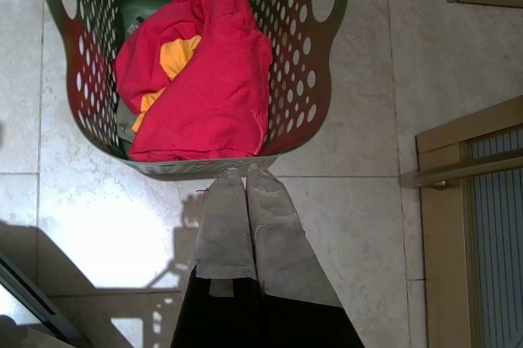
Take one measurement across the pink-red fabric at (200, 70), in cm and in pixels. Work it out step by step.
Physical span ≈ 24.7 cm
Edges: (116, 75), (268, 67)
Apparent span = √((268 - 116)² + (75 - 67)²) = 152 px
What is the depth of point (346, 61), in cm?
78.1
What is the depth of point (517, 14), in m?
0.866
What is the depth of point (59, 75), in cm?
68.2
